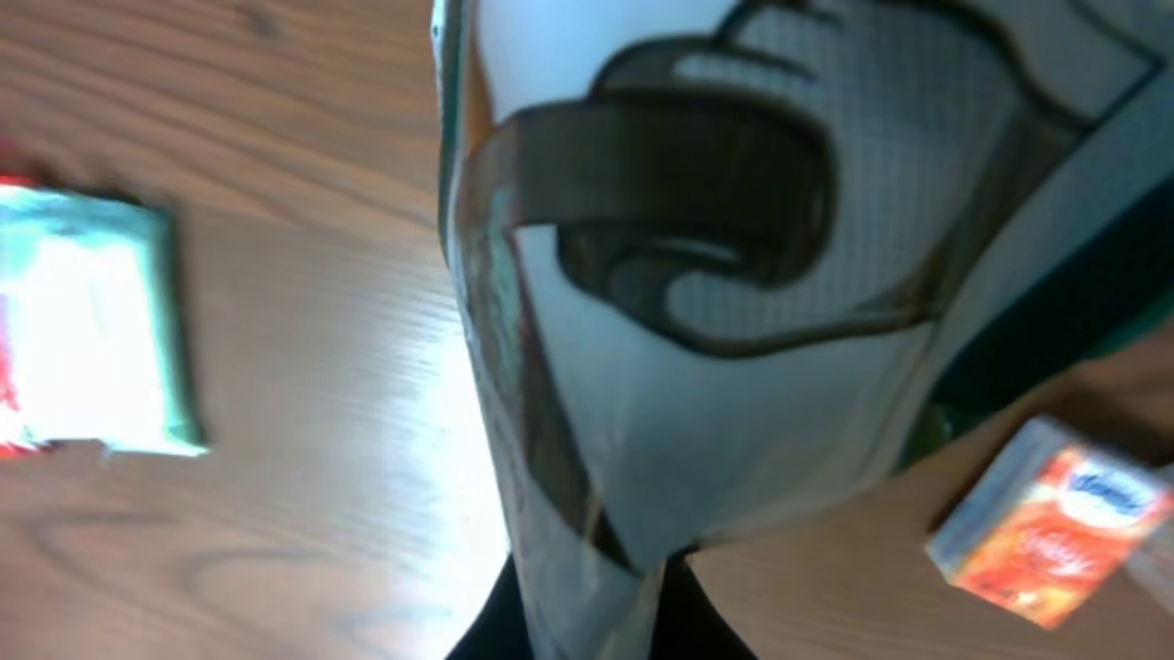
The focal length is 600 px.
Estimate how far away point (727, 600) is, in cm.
29.6
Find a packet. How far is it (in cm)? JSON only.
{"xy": [96, 385], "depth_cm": 28.1}
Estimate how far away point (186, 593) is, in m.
0.349
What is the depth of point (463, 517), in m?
0.304
